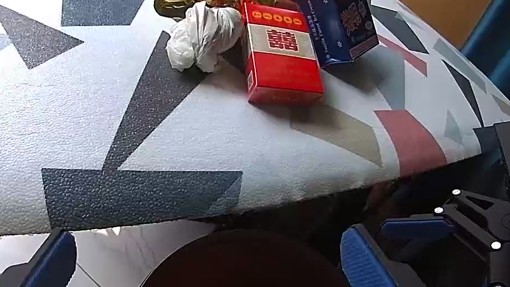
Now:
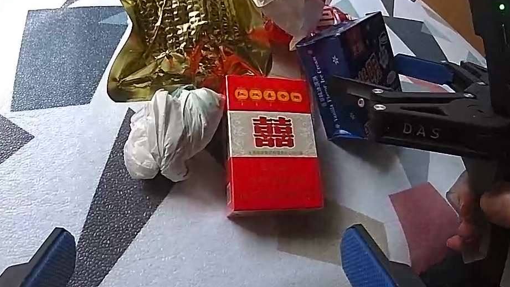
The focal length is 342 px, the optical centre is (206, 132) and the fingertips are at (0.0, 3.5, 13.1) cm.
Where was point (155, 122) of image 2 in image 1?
[196, 20]
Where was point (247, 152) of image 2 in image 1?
[264, 49]
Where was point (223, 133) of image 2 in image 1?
[243, 41]
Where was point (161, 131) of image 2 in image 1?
[200, 26]
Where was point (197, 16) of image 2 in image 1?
out of view
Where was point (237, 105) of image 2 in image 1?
[254, 20]
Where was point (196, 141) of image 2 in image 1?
[226, 38]
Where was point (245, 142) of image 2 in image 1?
[261, 43]
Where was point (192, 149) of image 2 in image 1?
[223, 44]
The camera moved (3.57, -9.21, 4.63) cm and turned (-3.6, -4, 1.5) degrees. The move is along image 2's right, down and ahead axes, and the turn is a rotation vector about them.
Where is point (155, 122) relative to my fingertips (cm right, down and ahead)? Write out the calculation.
Same point in image 1: (196, 20)
Lens distortion: small
Without the rotation = (196, 20) rotated by (3.6, 4, -1.5) degrees = (217, -4)
Disparity in y = -4 - 122 = -126 px
Pixels from centre = -4 - 132 = -136 px
Depth = (focal length * move down - pixels from centre * move ahead) / disparity = (342 * (-9.21) - (-136) * 4.63) / (-126) = (-3149.82 - (-629.68)) / (-126) = -2520.14 / (-126) = 20.0 cm
Right of the camera = (x - centre x) * depth / focal length = (155 - 206) * 20.0 / 342 = -3.0 cm
Down from the camera = (y - centre y) * depth / focal length = (122 - 132) * 20.0 / 342 = -0.6 cm
Offset = (right, down, depth) - fingertips = (-3.0, -0.6, 20.0) - (0.0, 3.5, 13.1) = (-3.0, -4.1, 6.9) cm
Between the fingers? no
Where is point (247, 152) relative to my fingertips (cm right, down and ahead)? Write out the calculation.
Same point in image 1: (264, 49)
Lens distortion: small
Without the rotation = (264, 49) rotated by (3.6, 4, -1.5) degrees = (288, 23)
Disparity in y = 23 - 152 = -129 px
Pixels from centre = 23 - 132 = -109 px
Depth = (focal length * move down - pixels from centre * move ahead) / disparity = (342 * (-9.21) - (-109) * 4.63) / (-129) = (-3149.82 - (-504.67)) / (-129) = -2645.15 / (-129) = 20.5 cm
Right of the camera = (x - centre x) * depth / focal length = (247 - 206) * 20.5 / 342 = 2.5 cm
Down from the camera = (y - centre y) * depth / focal length = (152 - 132) * 20.5 / 342 = 1.2 cm
Offset = (right, down, depth) - fingertips = (2.5, 1.2, 20.5) - (0.0, 3.5, 13.1) = (2.5, -2.3, 7.4) cm
Between the fingers? no
